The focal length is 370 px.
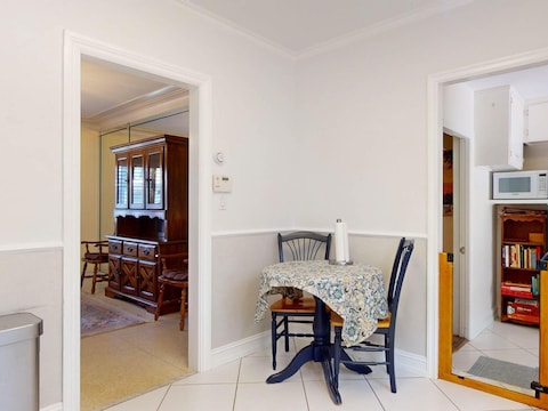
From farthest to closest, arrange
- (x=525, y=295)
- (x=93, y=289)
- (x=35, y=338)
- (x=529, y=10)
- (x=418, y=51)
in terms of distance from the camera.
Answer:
(x=93, y=289)
(x=525, y=295)
(x=418, y=51)
(x=529, y=10)
(x=35, y=338)

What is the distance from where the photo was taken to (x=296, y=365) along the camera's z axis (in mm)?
2657

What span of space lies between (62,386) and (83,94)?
3761 mm

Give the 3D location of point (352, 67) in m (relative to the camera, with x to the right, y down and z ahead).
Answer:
(0.67, -1.17, 3.14)

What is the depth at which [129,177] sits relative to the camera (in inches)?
202

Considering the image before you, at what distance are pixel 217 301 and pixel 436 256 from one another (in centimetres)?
168

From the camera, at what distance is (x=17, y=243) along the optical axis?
1.98 metres

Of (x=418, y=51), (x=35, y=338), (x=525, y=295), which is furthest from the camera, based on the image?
(x=525, y=295)

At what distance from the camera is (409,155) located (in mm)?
2779

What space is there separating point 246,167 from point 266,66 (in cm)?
94

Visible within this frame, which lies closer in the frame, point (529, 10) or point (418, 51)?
point (529, 10)

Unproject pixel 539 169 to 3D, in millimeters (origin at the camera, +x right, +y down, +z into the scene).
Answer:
(3217, -435, 4372)

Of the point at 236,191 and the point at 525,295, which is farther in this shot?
the point at 525,295

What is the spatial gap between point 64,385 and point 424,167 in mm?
2650

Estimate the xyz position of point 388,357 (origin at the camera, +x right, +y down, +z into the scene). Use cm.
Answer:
(76, 101, 244)

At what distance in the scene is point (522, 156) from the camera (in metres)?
4.17

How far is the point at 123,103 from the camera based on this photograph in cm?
515

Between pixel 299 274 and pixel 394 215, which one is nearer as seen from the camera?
pixel 299 274

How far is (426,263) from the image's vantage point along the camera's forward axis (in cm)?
269

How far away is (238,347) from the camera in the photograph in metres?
3.04

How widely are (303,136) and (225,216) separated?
1.13 meters

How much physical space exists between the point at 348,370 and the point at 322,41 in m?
2.72

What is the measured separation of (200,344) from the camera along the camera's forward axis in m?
2.80
